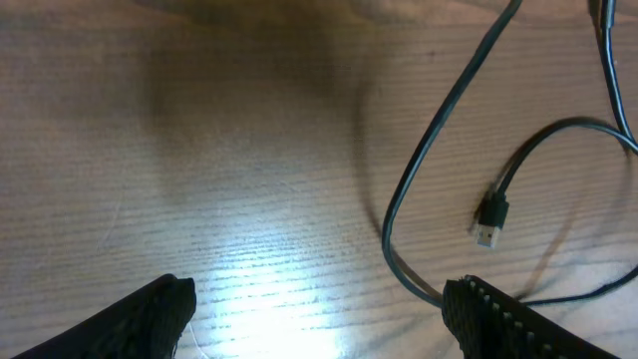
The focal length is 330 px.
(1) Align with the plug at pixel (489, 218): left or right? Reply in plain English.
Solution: The side of the gripper that the plug at pixel (489, 218) is on is the right.
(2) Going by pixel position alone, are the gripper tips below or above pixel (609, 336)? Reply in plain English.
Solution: The gripper tips appear above pixel (609, 336) in the picture.
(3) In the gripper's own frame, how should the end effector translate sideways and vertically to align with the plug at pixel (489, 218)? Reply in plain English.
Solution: The sideways and vertical offset from the gripper's axis to the plug at pixel (489, 218) is 11.1 centimeters to the right and 4.3 centimeters down.
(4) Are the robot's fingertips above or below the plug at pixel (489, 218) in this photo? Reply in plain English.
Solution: In the photo, the robot's fingertips are below the plug at pixel (489, 218).
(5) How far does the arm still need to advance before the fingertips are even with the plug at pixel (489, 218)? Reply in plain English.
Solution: The approach-axis offset between the TCP and the plug at pixel (489, 218) is 10.8 centimeters.
